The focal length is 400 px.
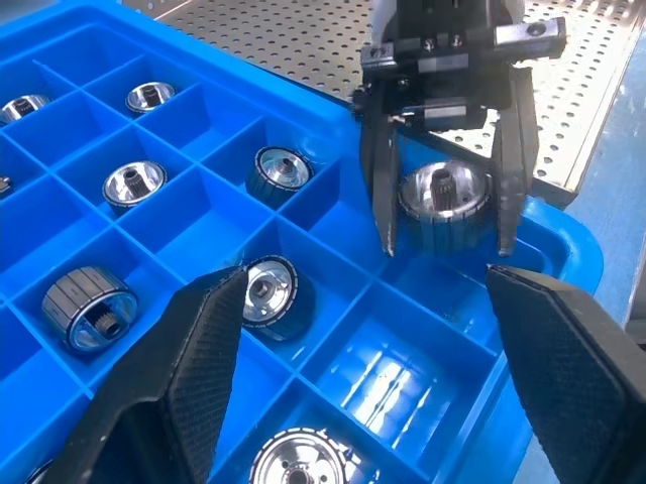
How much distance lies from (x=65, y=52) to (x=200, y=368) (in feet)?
0.98

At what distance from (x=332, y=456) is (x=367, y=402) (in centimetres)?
3.4

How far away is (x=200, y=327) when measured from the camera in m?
0.07

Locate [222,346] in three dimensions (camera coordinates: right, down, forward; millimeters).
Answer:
(-21, 21, 82)

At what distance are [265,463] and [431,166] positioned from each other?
0.13 metres

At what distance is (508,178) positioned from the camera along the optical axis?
14.0 centimetres

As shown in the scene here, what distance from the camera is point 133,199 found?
215mm

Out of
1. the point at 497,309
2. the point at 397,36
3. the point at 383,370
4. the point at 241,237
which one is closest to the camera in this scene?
the point at 497,309

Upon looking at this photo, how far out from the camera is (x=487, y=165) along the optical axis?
19.0 cm

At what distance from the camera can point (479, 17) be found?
14.4cm

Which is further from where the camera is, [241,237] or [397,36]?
[241,237]

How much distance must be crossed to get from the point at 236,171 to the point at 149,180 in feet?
0.16

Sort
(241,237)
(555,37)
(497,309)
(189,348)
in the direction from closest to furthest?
1. (189,348)
2. (497,309)
3. (555,37)
4. (241,237)

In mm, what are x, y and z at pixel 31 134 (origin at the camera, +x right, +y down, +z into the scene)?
(-178, -69, 237)

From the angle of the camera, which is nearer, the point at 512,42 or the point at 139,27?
the point at 512,42

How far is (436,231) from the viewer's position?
148 millimetres

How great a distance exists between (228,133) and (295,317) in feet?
0.47

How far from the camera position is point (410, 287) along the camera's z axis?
0.655 feet

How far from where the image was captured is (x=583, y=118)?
11.56 inches

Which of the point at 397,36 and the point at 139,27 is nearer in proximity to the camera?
the point at 397,36

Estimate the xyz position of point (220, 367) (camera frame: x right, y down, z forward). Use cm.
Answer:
(-2.1, 2.5, 8.1)

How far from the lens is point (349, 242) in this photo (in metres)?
0.21

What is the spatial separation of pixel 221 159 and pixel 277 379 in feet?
0.40
